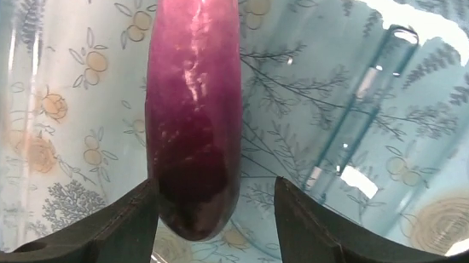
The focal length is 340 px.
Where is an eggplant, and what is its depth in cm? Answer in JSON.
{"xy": [193, 100], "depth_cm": 13.4}
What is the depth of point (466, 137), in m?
0.156
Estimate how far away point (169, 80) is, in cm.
13.4
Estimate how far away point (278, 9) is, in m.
0.156
